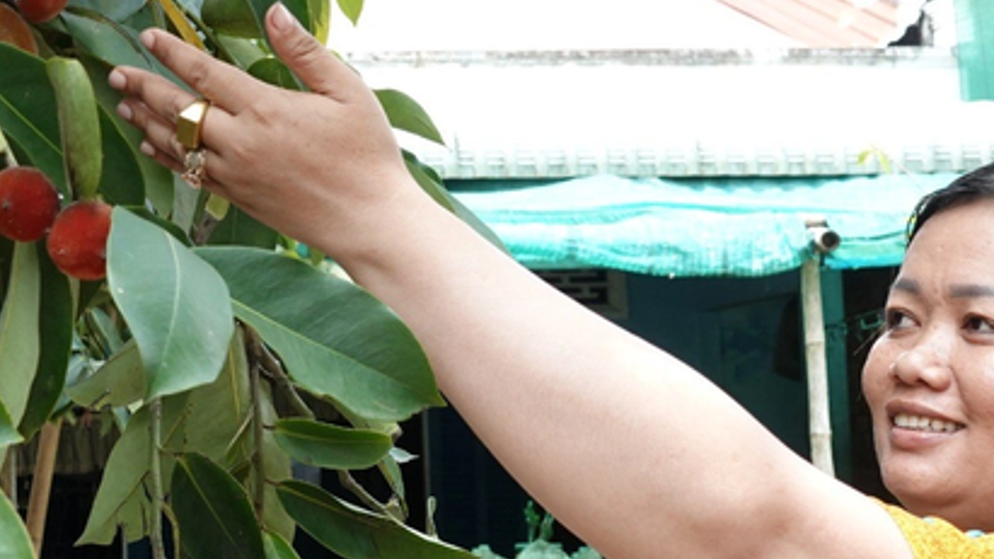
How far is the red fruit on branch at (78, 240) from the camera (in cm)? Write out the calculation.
Opposite edges: (81, 199), (81, 281)
Actual size ≈ 3.1 cm
Apparent size = 281 − 199 = 82 px
Focal length ≈ 1870 px
Depth = focal length × actual size ÷ apparent size = 1870 × 3.1 ÷ 82 = 70.7 cm
